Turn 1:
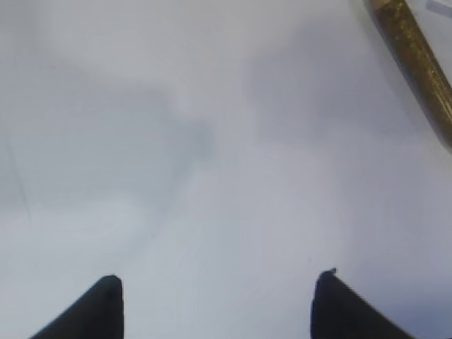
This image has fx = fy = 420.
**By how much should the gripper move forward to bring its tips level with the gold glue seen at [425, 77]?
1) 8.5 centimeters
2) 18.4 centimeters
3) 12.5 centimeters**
3

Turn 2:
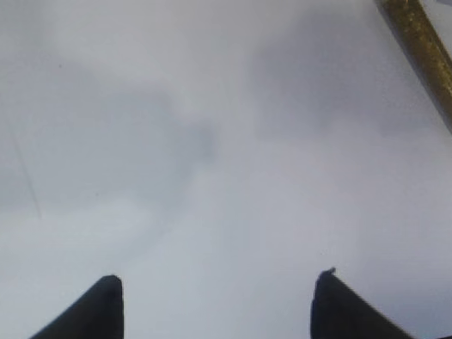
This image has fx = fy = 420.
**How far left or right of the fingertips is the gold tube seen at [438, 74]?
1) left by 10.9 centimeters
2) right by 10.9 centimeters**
2

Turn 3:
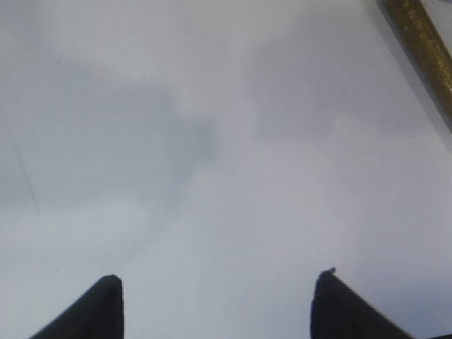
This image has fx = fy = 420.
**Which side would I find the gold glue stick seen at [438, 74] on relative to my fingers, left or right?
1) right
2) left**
1

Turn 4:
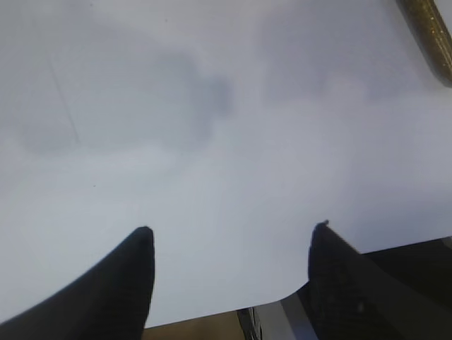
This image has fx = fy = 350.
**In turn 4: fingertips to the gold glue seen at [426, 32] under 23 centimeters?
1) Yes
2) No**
1

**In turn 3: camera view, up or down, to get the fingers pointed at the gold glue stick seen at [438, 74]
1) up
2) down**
1

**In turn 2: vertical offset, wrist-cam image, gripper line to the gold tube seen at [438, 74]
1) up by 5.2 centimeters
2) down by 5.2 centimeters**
1

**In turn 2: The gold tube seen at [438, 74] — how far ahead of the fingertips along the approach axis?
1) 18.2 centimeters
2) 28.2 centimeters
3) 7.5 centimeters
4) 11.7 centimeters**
4

